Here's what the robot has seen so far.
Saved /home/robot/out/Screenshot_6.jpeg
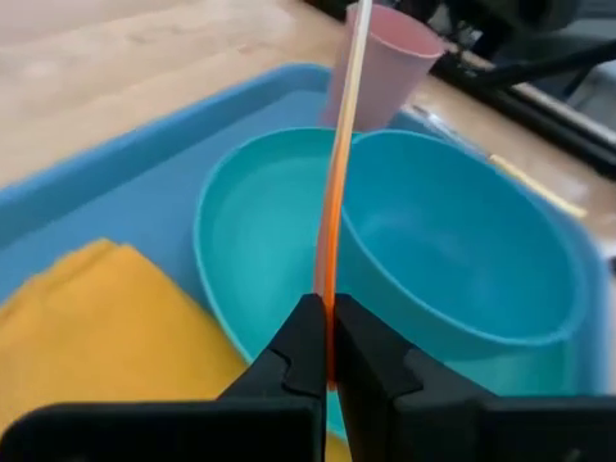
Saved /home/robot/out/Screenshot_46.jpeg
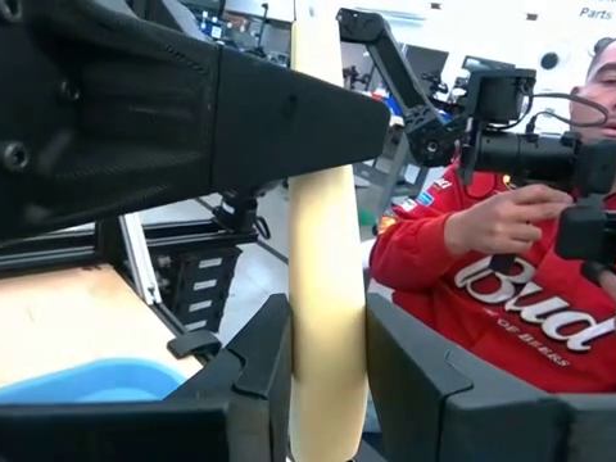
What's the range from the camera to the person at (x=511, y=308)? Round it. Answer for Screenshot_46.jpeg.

67 centimetres

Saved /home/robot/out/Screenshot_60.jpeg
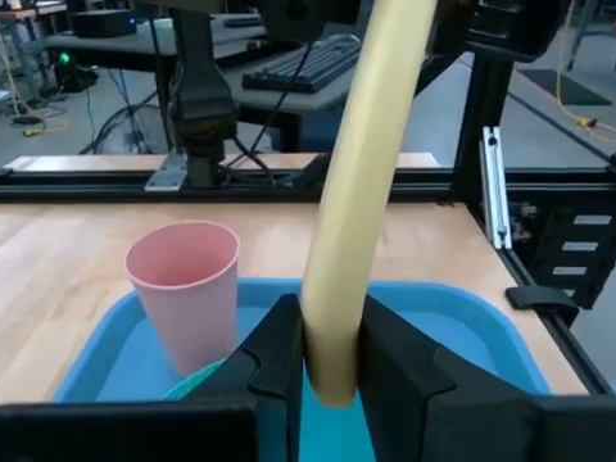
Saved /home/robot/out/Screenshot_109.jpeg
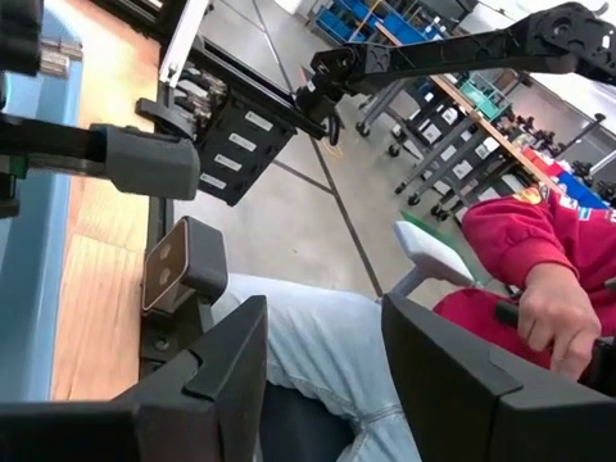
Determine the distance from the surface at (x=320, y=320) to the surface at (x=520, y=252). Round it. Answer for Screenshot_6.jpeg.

22 centimetres

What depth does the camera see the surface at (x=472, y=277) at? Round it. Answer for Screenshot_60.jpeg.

44 centimetres

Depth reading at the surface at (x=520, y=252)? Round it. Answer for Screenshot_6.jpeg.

27 centimetres

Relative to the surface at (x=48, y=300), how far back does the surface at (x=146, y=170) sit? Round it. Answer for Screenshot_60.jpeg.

26 centimetres

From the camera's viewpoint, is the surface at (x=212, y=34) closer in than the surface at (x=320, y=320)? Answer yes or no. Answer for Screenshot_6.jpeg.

no

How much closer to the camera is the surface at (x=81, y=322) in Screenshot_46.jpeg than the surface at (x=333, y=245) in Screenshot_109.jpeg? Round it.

191 centimetres

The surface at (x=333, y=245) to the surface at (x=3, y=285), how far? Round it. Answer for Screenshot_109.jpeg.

219 centimetres

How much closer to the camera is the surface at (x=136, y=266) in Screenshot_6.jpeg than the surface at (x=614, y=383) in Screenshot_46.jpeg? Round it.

46 centimetres

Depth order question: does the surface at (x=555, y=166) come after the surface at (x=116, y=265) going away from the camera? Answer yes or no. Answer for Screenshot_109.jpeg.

yes

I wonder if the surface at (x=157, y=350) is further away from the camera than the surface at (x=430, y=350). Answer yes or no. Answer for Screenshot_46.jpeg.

yes

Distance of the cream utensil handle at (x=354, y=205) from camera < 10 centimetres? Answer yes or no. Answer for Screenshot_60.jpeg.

yes

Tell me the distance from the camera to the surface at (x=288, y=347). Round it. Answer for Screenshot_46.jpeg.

9 centimetres

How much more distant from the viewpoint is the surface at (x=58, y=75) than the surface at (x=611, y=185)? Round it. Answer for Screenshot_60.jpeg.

393 centimetres

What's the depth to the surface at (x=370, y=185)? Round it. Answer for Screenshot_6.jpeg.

28 centimetres

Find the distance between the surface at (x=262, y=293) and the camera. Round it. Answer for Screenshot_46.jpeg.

218 centimetres

